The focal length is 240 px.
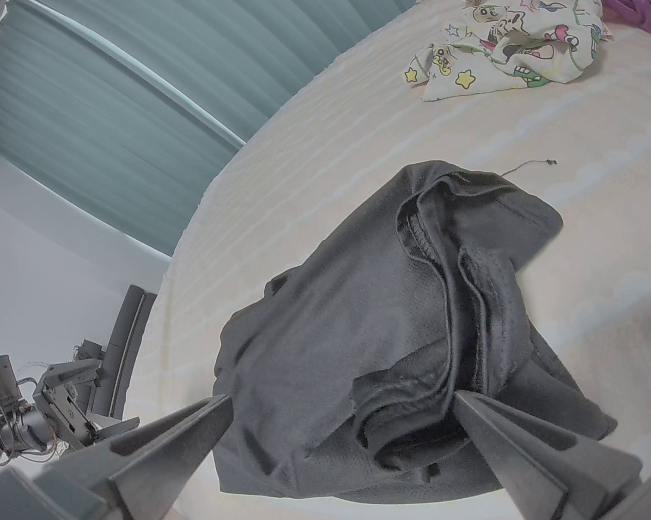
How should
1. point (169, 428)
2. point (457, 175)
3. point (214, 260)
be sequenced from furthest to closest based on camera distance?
point (214, 260)
point (457, 175)
point (169, 428)

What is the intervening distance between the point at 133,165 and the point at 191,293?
1742mm

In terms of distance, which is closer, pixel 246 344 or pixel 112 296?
pixel 246 344

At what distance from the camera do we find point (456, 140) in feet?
0.640

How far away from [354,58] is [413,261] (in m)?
0.870

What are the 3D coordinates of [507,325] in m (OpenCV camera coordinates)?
(0.079, 0.027, 0.085)

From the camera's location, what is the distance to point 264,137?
0.897 metres

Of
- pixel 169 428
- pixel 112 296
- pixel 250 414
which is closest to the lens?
pixel 169 428

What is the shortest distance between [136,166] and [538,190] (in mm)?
2254

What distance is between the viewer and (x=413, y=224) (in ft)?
0.483

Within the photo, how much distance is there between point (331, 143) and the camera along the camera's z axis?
1.261 feet

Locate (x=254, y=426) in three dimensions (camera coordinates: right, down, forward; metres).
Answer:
(-0.059, 0.133, 0.163)

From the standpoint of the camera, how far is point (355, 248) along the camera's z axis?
0.553 feet

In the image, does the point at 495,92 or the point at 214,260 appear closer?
the point at 495,92

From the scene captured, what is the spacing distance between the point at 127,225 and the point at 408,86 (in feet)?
8.635

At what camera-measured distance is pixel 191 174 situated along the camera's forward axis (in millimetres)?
1674

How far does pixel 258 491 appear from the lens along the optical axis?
0.447 ft

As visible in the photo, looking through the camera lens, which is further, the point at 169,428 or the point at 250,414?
the point at 250,414

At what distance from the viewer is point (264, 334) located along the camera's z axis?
0.200m

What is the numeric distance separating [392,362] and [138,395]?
78.2 cm

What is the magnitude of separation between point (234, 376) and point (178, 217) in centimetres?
221.8

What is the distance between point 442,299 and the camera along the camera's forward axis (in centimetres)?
12.2

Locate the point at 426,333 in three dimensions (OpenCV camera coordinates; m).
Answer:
(0.055, 0.040, 0.120)
